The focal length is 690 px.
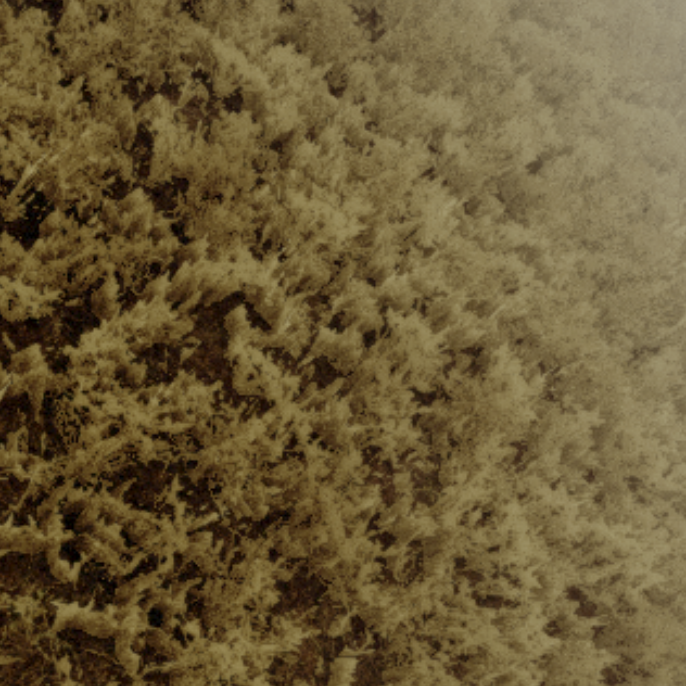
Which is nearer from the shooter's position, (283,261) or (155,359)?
(155,359)

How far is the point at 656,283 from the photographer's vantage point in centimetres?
747

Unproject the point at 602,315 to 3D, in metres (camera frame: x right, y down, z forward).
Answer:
(2.67, -0.24, 7.81)

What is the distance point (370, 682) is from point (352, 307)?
271cm

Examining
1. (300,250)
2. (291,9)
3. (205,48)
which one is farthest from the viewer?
(291,9)

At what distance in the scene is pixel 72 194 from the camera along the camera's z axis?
430 centimetres

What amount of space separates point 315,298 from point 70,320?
2033 mm

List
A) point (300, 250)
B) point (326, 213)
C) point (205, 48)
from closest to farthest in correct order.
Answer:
point (326, 213), point (300, 250), point (205, 48)

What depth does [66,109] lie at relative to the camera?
4694 mm

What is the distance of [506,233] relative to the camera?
24.8 ft

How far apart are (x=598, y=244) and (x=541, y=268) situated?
969 millimetres

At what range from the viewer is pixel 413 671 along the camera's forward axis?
414cm

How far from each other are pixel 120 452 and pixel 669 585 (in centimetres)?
463

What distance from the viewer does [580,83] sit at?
958cm

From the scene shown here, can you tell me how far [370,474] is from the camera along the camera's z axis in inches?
198

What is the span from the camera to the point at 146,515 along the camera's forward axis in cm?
342

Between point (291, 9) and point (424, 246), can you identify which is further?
point (291, 9)

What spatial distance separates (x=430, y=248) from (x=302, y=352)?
6.39 ft

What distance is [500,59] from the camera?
9.00 meters

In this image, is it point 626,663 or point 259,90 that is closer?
point 626,663

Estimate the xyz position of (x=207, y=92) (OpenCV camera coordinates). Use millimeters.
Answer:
(-1175, -2079, 5924)

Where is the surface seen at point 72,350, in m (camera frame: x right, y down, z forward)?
(-1.53, 0.05, 3.74)

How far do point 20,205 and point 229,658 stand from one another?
2944 mm
